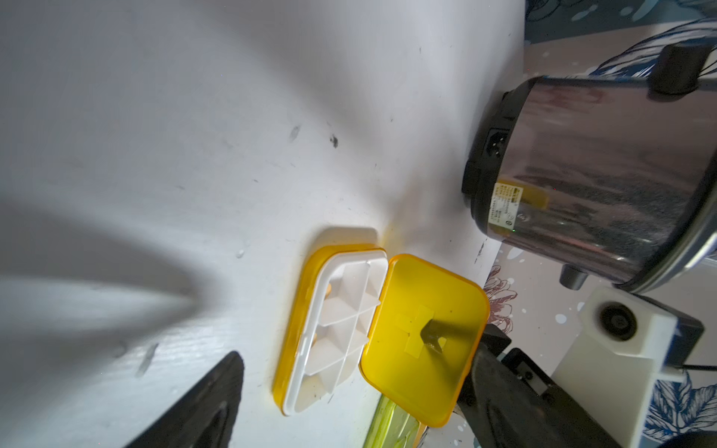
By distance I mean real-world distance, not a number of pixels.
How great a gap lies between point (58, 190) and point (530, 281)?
92.4 centimetres

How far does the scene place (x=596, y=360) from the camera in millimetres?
165

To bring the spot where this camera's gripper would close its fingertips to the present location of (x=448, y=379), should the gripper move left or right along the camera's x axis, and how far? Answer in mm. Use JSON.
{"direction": "right", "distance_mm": 63}

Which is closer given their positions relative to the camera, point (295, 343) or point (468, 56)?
point (295, 343)

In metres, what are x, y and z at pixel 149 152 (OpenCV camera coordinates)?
(-0.058, -0.017, 0.071)

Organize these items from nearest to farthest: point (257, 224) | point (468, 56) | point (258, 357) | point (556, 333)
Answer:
point (257, 224) → point (258, 357) → point (468, 56) → point (556, 333)

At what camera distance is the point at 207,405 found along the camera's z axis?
0.07 metres

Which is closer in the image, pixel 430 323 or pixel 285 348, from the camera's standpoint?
pixel 285 348

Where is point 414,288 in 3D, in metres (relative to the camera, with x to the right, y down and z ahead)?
(0.042, 0.047, 0.183)

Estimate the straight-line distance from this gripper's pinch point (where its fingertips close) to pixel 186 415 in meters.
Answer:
0.05

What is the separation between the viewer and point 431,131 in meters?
0.20

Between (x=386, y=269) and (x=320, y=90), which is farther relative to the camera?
(x=386, y=269)

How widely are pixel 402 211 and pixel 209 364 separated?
0.15 meters

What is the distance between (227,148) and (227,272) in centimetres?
4.6

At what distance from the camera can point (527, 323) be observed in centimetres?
72.1

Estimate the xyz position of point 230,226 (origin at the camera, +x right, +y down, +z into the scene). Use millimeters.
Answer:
(-48, 2, 96)

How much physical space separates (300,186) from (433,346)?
0.14 meters

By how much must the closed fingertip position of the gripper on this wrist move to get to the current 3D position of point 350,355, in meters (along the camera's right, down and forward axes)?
(-0.005, 0.037, 0.077)

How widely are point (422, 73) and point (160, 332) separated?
0.18m

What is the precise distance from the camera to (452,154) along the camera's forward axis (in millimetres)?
248

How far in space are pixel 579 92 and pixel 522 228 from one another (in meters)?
0.13

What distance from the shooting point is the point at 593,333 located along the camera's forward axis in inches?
6.41

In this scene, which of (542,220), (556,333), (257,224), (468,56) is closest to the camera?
(257,224)

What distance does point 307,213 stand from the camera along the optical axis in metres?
0.12

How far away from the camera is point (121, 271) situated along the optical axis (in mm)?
75

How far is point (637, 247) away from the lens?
20.6 centimetres

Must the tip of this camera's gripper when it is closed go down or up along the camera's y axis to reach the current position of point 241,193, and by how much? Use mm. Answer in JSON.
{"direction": "up", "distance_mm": 59}
